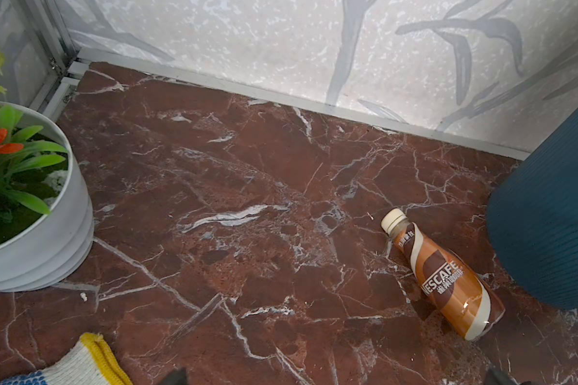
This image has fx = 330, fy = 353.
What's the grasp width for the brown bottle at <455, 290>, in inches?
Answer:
I'd put it at 2.1 in.
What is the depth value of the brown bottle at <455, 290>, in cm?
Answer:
Maybe 36.3 cm.
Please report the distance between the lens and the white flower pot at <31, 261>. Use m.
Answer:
Estimated at 0.246 m.
